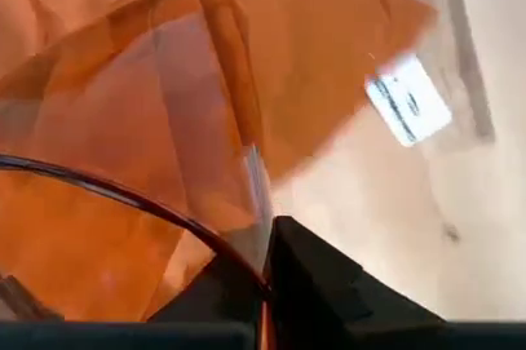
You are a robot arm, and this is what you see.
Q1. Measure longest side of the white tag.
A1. 0.050 m

